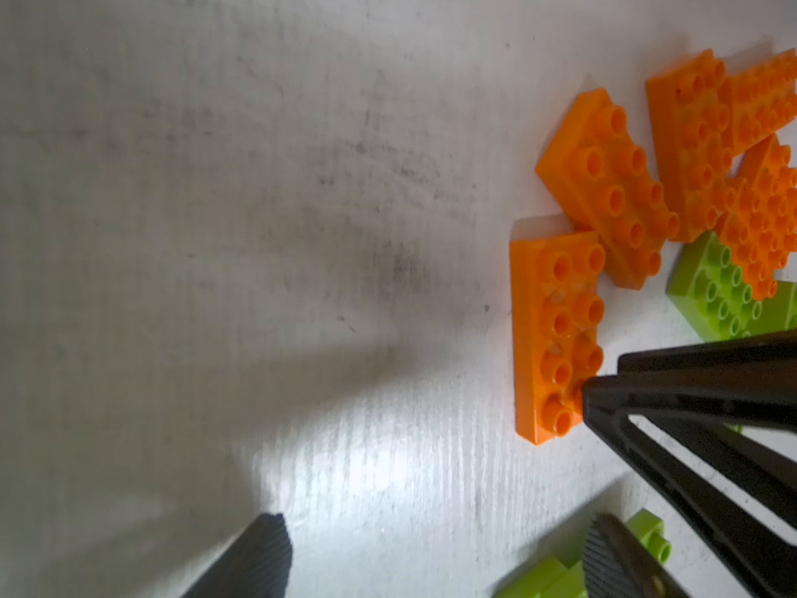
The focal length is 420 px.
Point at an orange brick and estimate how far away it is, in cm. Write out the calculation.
Pixel: (602, 185)
Opposite edges: (571, 219), (647, 165)
Size in the image = sqrt((647 - 571)**2 + (219 - 165)**2) = 93 px
True size ~ 3.1 cm
Distance from the camera = focal length * true size / size in the image = 420 * 3.1 / 93 = 14.0 cm
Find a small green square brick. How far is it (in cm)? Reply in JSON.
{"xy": [707, 291], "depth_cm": 17.8}
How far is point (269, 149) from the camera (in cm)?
9.1
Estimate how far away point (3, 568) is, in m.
0.077
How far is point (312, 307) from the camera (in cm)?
10.1
